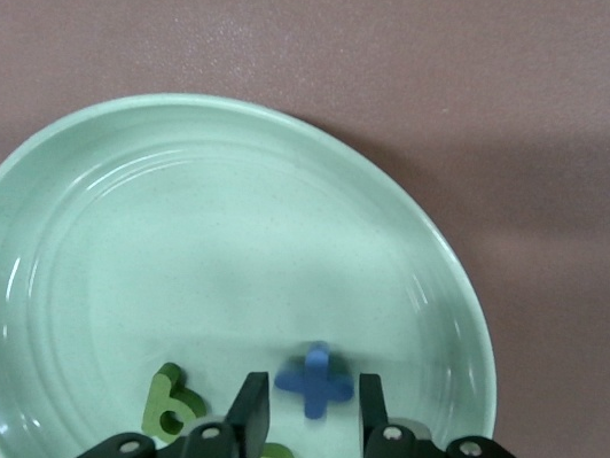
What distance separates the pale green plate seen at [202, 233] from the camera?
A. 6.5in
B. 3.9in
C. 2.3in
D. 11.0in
A.
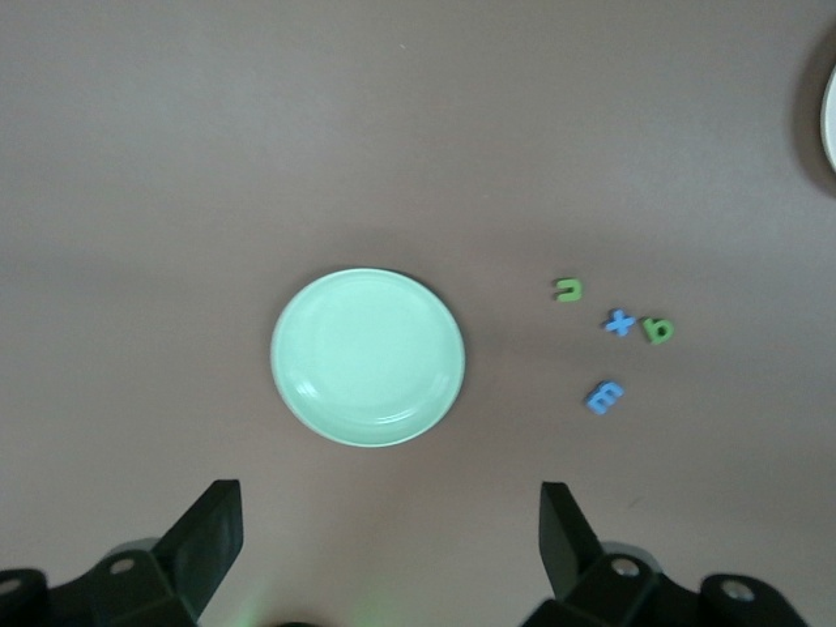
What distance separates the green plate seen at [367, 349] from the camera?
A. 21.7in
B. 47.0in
A.
